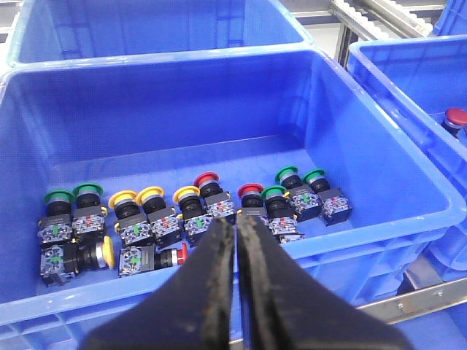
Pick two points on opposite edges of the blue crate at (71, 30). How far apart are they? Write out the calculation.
Physical size ≈ 42.7 cm
Edges: (14, 33), (307, 33)
Size in pixels = 307 − 14 = 293 px
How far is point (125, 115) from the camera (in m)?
0.510
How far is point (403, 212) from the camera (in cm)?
39.1
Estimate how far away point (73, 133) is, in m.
0.507
